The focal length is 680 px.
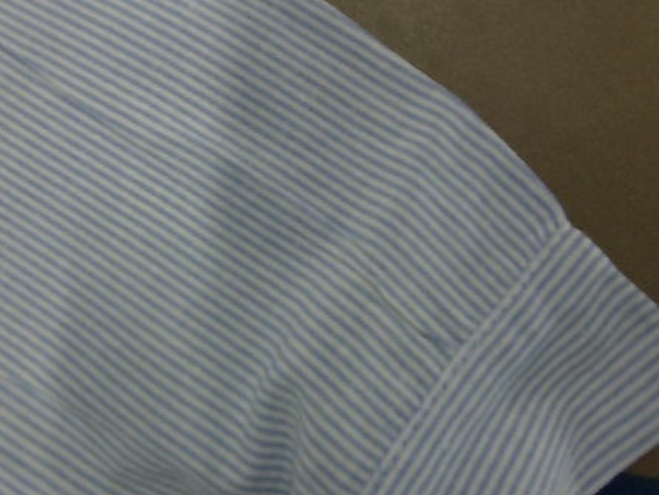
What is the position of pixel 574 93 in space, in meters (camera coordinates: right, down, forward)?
(0.054, -0.034, 0.150)

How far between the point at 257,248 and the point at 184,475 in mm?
51

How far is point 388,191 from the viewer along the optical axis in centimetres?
14.9

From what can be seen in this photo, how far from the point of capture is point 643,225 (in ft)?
0.49

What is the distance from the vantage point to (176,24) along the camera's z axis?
0.15 meters

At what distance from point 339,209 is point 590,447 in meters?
0.07

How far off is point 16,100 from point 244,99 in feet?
0.17

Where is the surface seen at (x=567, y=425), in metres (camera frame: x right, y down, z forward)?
(0.050, 0.037, 0.147)

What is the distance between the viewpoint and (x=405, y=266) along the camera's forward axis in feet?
0.48

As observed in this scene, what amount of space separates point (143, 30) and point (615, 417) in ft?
0.44

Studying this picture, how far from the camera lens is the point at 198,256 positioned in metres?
0.15

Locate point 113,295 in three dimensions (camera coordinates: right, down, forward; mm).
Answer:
(-48, 11, 149)

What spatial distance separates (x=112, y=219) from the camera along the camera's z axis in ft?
0.49

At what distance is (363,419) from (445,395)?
0.02m

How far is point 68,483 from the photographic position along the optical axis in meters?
0.15

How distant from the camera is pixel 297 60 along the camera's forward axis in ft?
0.49

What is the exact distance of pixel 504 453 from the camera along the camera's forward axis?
14.4 centimetres

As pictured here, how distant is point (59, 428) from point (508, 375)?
97 millimetres
